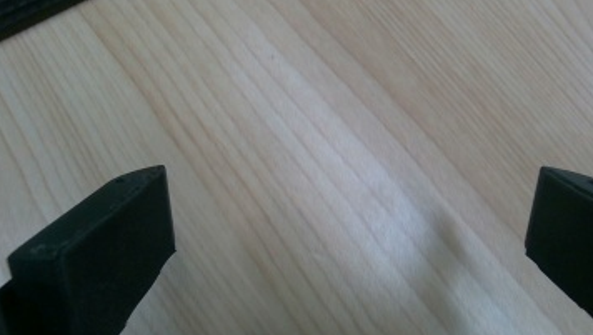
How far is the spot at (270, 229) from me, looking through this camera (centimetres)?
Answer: About 12.2 cm from the camera.
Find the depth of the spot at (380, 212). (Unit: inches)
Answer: The camera is 4.8 in from the spot at (380, 212).
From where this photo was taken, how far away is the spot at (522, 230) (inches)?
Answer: About 4.7 in.
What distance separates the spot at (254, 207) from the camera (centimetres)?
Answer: The camera is 12.4 cm from the spot at (254, 207).
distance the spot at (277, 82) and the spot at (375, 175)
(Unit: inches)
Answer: approx 2.0 in
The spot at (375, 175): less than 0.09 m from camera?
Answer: No.
